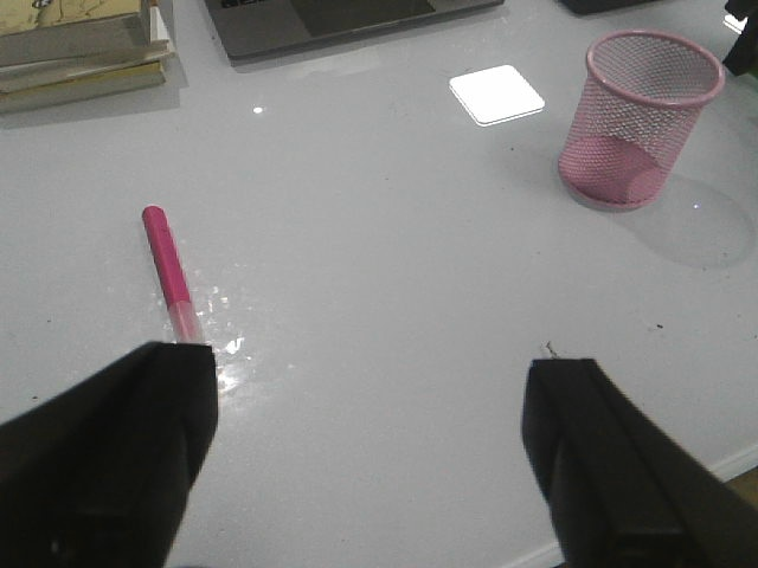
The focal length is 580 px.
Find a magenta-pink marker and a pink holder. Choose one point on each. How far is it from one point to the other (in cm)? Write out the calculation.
Magenta-pink marker: pixel (169, 270), depth ≈ 39.1 cm
Pink holder: pixel (640, 116), depth ≈ 37.8 cm
Offset in the image plane ≈ 32.5 cm
Depth offset = 39.1 − 37.8 = 1.3 cm
Straight-line distance = √(offset in the image plane² + depth offset²) = √(32.5² + 1.3²) = 32.5 cm
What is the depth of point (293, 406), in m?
0.34
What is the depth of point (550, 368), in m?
0.10
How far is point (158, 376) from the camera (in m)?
0.10
